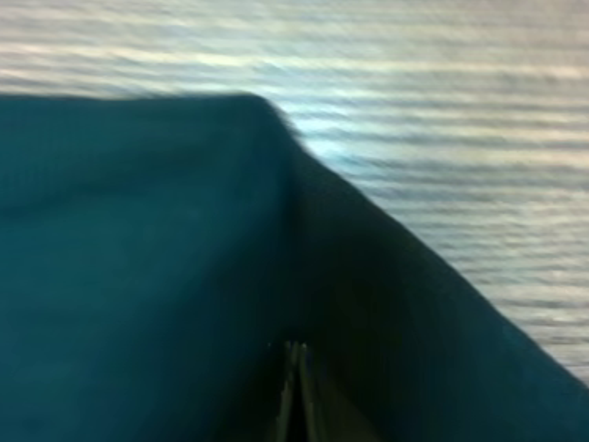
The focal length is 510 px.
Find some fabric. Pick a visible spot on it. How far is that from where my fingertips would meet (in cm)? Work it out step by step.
Where the fingertips would meet: pixel (296, 367), depth ~ 9.5 cm
Fabric: pixel (73, 252), depth ~ 12.8 cm
Ahead = object depth - fingertip depth = 12.8 - 9.5 = 3.3 cm
Right of the fingertips ~ -5.6 cm
Down from the fingertips ~ -1.7 cm
Distance = sqrt(ahead**2 + right**2 + down**2) = sqrt(3.3**2 + (-5.6)**2 + (-1.7)**2) = 6.7 cm
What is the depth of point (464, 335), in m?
0.124
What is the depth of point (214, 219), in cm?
12.9
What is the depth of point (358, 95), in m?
0.136
